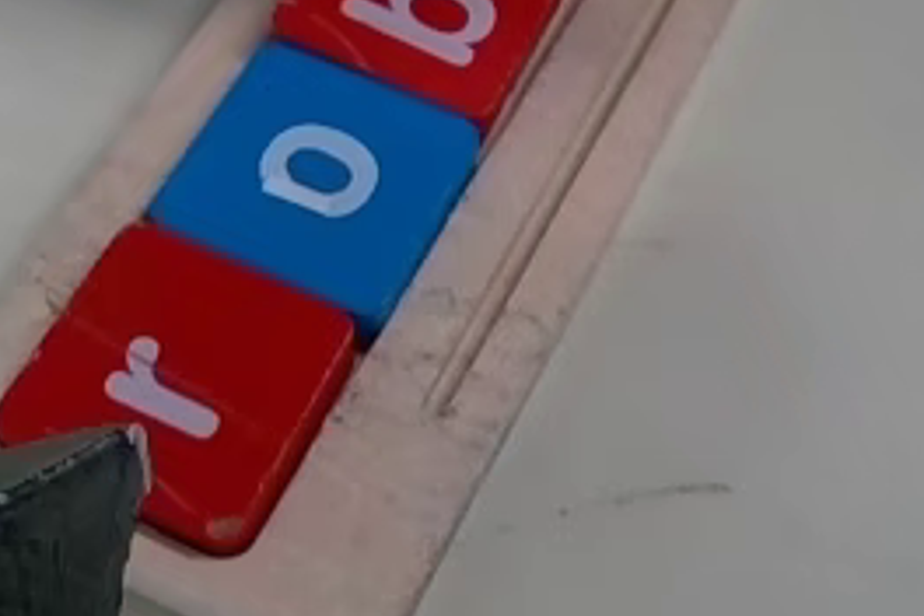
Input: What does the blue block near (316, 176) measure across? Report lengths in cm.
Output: 3.1
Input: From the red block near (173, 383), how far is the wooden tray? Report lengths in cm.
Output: 6.5
